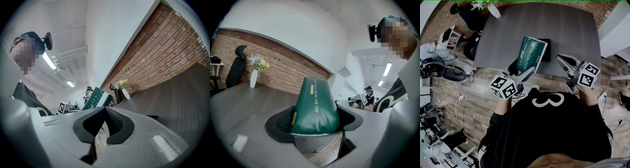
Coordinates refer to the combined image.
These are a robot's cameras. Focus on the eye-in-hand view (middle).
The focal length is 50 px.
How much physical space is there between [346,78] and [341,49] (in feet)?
2.668

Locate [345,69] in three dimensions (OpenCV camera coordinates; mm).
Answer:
(637, -290, 931)

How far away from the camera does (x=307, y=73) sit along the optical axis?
87.1 centimetres

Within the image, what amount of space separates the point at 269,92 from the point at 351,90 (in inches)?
109.49

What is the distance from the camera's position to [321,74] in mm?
1023

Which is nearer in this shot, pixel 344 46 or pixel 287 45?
pixel 287 45

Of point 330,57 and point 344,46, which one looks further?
point 344,46

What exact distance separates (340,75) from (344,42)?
1.002m

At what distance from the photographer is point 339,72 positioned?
1.017 metres

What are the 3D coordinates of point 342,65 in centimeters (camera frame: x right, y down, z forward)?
(56.0, -37.6, 92.4)

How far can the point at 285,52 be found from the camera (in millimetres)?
609

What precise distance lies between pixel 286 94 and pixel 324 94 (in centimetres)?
70.7

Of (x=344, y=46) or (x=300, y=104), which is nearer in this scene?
(x=300, y=104)

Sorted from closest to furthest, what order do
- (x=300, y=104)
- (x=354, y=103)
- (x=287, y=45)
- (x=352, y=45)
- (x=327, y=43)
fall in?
(x=300, y=104)
(x=354, y=103)
(x=287, y=45)
(x=327, y=43)
(x=352, y=45)

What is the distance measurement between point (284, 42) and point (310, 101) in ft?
2.646

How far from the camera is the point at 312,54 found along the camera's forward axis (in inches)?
28.06

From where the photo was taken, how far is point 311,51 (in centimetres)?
69.7

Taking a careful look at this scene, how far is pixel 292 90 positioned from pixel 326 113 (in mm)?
828

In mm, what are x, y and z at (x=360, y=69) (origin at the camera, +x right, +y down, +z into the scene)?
(2365, -752, 1996)

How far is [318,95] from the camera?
9.8 centimetres

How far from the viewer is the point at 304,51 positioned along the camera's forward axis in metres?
0.648

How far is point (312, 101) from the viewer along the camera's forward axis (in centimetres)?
8.9

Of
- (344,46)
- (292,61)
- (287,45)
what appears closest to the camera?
(287,45)
